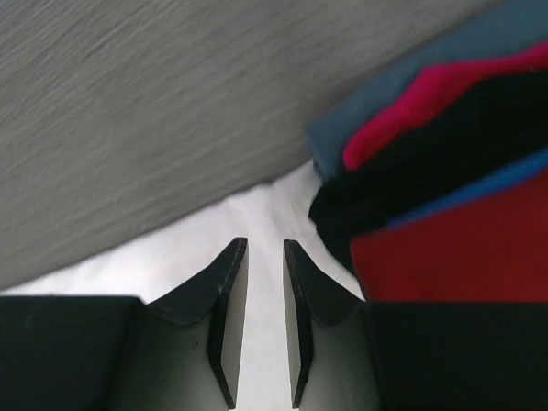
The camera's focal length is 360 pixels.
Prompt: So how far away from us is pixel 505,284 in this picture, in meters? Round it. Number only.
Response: 0.10

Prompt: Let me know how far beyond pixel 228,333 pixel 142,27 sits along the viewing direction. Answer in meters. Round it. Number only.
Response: 0.11

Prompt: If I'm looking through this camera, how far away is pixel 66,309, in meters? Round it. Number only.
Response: 0.03

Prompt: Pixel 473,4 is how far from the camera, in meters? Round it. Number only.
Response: 0.15

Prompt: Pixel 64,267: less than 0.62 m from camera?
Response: yes

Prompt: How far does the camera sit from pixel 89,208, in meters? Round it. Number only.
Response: 0.24

